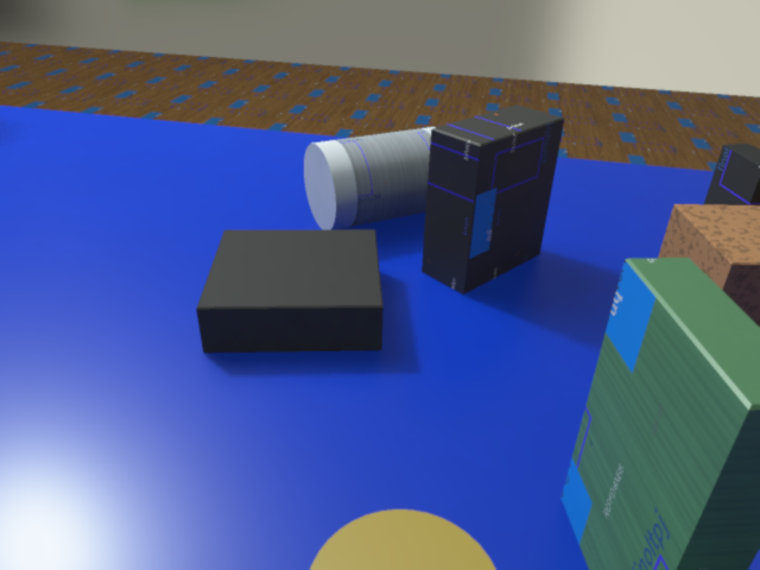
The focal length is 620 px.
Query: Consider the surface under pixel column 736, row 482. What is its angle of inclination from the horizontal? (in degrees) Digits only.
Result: 90
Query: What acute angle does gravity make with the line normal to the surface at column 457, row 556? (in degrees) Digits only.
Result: 0
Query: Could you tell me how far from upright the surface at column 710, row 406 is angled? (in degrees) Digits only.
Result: 0
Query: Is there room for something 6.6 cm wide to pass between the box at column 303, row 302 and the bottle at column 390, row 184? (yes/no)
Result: No
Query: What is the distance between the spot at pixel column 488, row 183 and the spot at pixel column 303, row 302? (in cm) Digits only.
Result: 11.8
